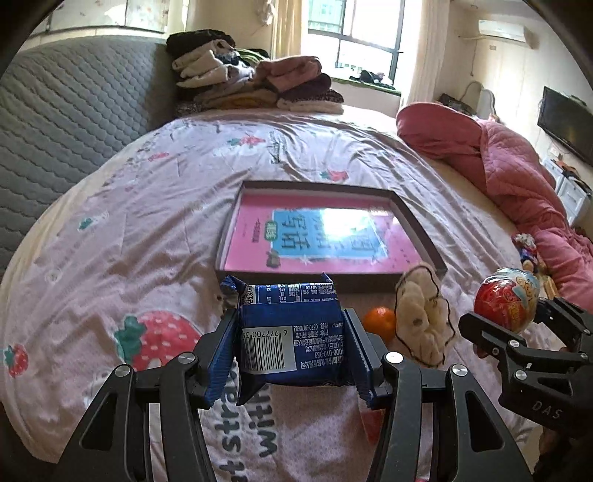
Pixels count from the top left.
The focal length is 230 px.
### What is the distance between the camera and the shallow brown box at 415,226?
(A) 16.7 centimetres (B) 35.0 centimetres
(B)

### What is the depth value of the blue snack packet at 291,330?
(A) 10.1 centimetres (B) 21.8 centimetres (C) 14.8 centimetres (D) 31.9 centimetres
(A)

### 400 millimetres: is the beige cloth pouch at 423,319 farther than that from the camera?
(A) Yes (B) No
(B)

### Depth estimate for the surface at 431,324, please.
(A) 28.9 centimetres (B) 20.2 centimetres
(B)

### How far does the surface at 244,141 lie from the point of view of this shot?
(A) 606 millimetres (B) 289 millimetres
(A)

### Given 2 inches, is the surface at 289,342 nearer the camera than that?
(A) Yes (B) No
(B)

